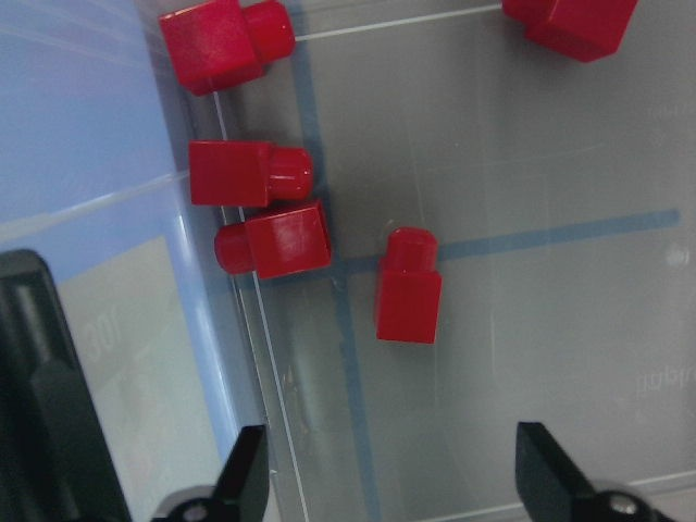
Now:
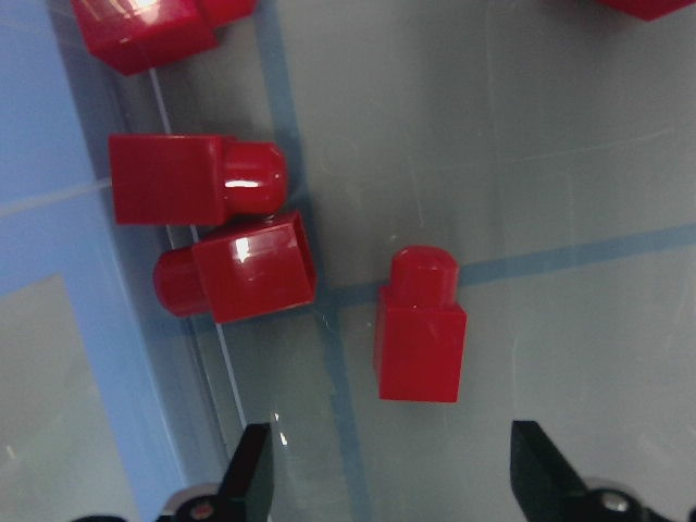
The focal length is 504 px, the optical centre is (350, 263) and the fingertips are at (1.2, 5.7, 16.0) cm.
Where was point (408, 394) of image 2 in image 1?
[397, 336]
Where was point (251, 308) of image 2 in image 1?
[284, 268]
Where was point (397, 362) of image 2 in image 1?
[390, 312]
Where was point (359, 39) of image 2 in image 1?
[369, 72]
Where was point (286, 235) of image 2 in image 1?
[312, 215]
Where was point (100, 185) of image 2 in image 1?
[180, 176]
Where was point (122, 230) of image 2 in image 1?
[195, 209]
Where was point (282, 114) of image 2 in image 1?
[309, 127]
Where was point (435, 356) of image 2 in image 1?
[418, 308]
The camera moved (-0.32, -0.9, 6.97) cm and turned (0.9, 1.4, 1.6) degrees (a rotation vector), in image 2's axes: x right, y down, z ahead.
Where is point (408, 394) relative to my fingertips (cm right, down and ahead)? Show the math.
In image 1: (397, 336)
Lens distortion: small
Without the rotation = (397, 336) rotated by (-0.9, -1.4, -1.6) degrees = (387, 343)
Parallax in y = 343 - 394 = -51 px
Pixels from centre = 343 - 263 = 80 px
Depth = (focal length * move down - pixels from centre * move ahead) / parallax = (504 * (-0.9) - 80 * 6.97) / (-51) = (-453.6 - 557.6) / (-51) = -1011.2 / (-51) = 19.8 cm
Right of the camera = (x - centre x) * depth / focal length = (408 - 350) * 19.8 / 504 = 2.3 cm
Down from the camera = (y - centre y) * depth / focal length = (394 - 263) * 19.8 / 504 = 5.1 cm
From the fingertips = (right, down, depth) - fingertips = (2.3, 5.1, 19.8) - (1.2, 5.7, 16.0) = (1.1, -0.6, 3.8) cm
Would the fingertips close on that exact spot? no
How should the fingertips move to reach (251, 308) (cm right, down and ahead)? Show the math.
In image 1: (284, 268)
Lens distortion: small
Without the rotation = (284, 268) rotated by (-0.9, -1.4, -1.6) degrees = (272, 278)
Parallax in y = 278 - 308 = -30 px
Pixels from centre = 278 - 263 = 15 px
Depth = (focal length * move down - pixels from centre * move ahead) / parallax = (504 * (-0.9) - 15 * 6.97) / (-30) = (-453.6 - 104.55) / (-30) = -558.15 / (-30) = 18.6 cm
Right of the camera = (x - centre x) * depth / focal length = (251 - 350) * 18.6 / 504 = -3.7 cm
Down from the camera = (y - centre y) * depth / focal length = (308 - 263) * 18.6 / 504 = 1.7 cm
From the fingertips = (right, down, depth) - fingertips = (-3.7, 1.7, 18.6) - (1.2, 5.7, 16.0) = (-4.9, -4.0, 2.6) cm
Would the fingertips close on that exact spot? no
